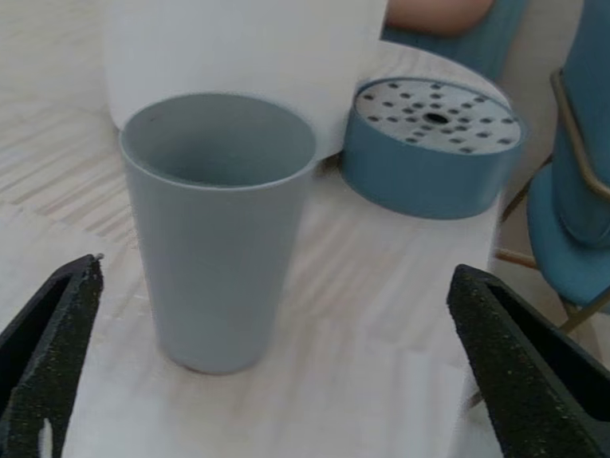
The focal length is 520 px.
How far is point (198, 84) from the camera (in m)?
0.34
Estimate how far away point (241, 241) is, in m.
0.20
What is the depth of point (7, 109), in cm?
48.4
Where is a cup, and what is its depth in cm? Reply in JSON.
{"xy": [218, 148], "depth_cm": 23.9}
